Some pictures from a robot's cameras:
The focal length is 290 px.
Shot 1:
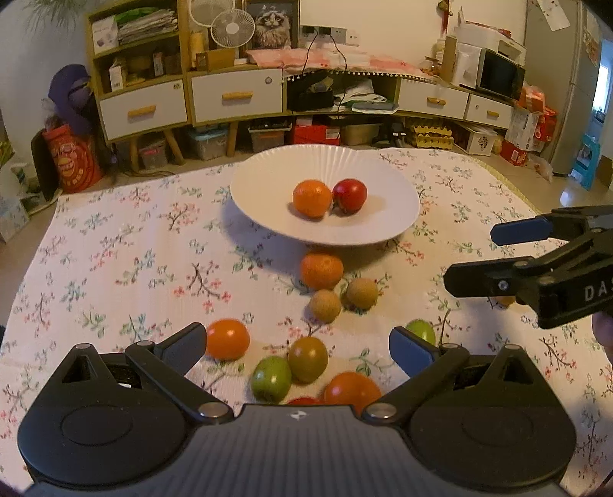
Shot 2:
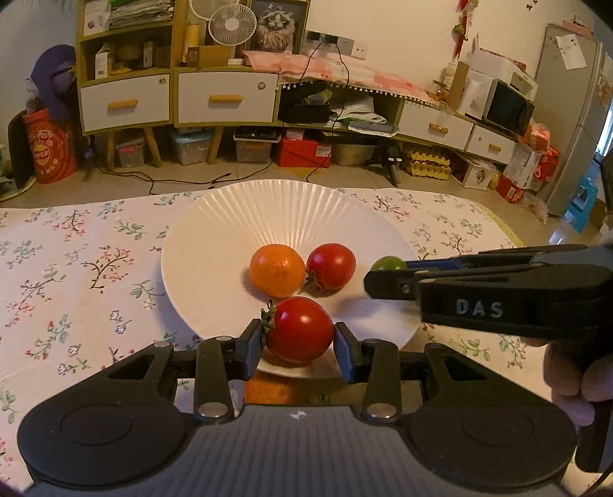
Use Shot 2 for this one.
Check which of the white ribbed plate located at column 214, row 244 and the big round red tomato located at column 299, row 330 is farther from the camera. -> That would be the white ribbed plate.
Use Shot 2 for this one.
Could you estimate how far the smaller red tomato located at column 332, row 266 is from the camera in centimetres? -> Roughly 22.4 centimetres.
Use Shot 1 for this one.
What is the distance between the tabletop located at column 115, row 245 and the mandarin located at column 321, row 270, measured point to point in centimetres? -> Roughly 24.1 centimetres in a straight line.
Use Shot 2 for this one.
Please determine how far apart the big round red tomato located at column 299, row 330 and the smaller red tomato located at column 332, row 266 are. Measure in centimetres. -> Around 9.7 centimetres, point to point.
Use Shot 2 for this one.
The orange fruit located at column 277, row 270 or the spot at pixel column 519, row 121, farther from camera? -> I think the spot at pixel column 519, row 121.
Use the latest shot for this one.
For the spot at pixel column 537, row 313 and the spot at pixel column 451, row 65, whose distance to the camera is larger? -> My answer is the spot at pixel column 451, row 65.
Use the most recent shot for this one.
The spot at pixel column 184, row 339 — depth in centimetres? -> Depth: 19.1 centimetres.
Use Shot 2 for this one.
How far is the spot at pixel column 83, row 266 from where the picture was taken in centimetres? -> It's about 21.6 centimetres away.
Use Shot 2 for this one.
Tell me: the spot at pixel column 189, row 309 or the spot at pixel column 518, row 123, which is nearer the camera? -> The spot at pixel column 189, row 309 is closer to the camera.
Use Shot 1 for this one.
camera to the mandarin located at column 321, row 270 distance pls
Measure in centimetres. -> Depth: 23.7 centimetres.
